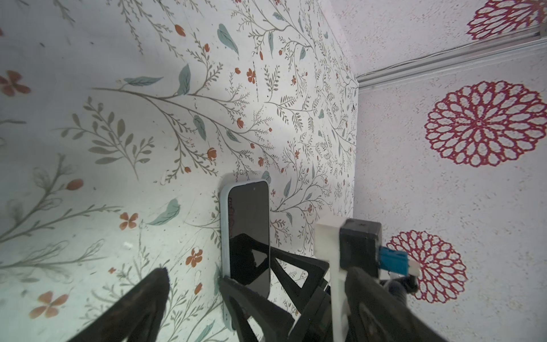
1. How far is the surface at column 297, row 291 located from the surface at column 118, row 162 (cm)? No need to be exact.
approximately 23 centimeters
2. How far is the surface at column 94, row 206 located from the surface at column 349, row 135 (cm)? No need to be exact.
approximately 58 centimeters
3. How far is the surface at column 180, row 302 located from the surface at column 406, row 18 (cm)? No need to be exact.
approximately 68 centimeters
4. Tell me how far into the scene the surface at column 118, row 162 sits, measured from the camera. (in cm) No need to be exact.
approximately 14 centimeters
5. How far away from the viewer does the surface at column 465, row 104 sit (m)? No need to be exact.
approximately 0.51 meters
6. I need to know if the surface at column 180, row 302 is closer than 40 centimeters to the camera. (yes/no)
yes
